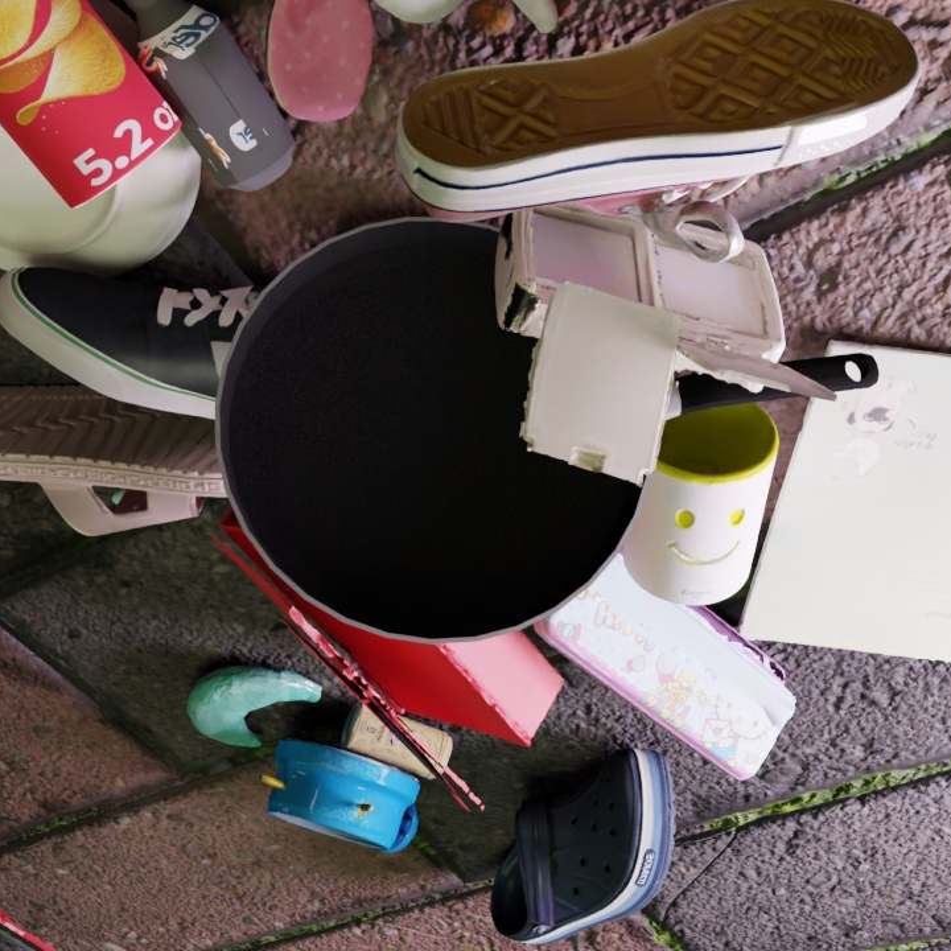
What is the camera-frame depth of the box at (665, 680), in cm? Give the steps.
Edges: (568, 601), (773, 748)
True size across the line of sight ≈ 17.0 cm
Apparent size = √((773 − 568)² + (748 − 601)²) = 252 px
Focal length ≈ 1210 px
Depth = focal length × true size ÷ apparent size = 1210 × 17.0 ÷ 252 = 81.6 cm
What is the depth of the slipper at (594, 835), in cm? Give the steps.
Edges: (658, 754), (501, 933)
True size across the line of sight ≈ 19.1 cm
Apparent size = √((658 − 501)² + (933 − 754)²) = 238 px
Depth = focal length × true size ÷ apparent size = 1210 × 19.1 ÷ 238 = 97.1 cm
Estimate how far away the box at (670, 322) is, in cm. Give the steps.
Edges: (527, 392), (834, 395)
True size across the line of sight ≈ 14.4 cm
Apparent size = √((834 − 527)² + (395 − 392)²) = 307 px
Depth = focal length × true size ÷ apparent size = 1210 × 14.4 ÷ 307 = 56.8 cm
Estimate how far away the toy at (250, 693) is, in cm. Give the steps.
Edges: (194, 684), (319, 700)
True size across the line of sight ≈ 9.8 cm
Apparent size = √((319 − 194)² + (700 − 684)²) = 126 px
Depth = focal length × true size ÷ apparent size = 1210 × 9.8 ÷ 126 = 94.1 cm
